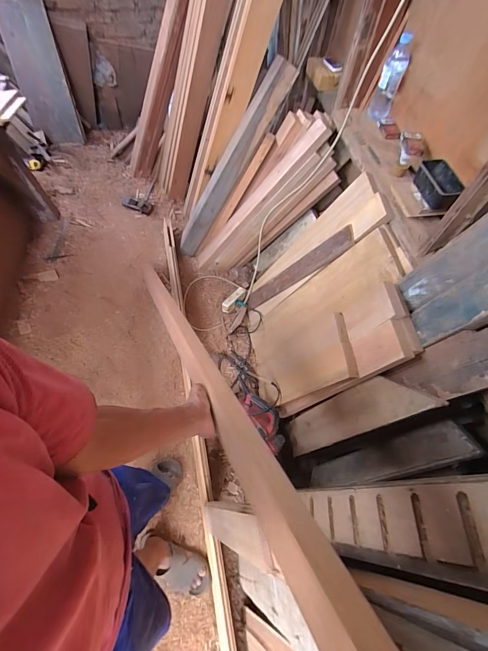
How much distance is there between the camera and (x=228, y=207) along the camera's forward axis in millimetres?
1478

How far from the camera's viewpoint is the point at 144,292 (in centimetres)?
159.0

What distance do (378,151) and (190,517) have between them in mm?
1439

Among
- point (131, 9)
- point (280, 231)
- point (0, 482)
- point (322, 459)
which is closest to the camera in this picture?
point (0, 482)

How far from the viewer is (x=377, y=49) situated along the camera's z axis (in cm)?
88.1

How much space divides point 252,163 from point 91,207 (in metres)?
1.073

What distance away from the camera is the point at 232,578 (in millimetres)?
1076

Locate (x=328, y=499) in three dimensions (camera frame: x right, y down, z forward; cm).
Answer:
(19.2, 39.3, 71.2)

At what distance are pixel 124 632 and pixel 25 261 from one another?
1.617 m

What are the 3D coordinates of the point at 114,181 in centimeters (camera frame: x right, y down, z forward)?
(-79.4, -88.2, 192.6)

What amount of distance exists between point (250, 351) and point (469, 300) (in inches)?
37.91

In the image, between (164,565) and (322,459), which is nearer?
(164,565)

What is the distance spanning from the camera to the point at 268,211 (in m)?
1.406

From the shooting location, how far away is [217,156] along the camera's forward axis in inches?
57.88

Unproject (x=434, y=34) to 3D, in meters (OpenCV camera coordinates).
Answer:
(0.498, -0.763, 0.824)

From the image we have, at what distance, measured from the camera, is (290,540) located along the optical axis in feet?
1.314

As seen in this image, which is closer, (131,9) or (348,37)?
(348,37)

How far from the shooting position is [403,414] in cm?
79.8

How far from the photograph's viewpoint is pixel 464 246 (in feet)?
2.249

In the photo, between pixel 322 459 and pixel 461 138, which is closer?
pixel 461 138

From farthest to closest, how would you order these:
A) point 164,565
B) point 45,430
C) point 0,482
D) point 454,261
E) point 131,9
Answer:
1. point 131,9
2. point 164,565
3. point 454,261
4. point 45,430
5. point 0,482

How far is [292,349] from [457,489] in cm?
83.8

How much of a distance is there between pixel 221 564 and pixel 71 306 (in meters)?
1.297
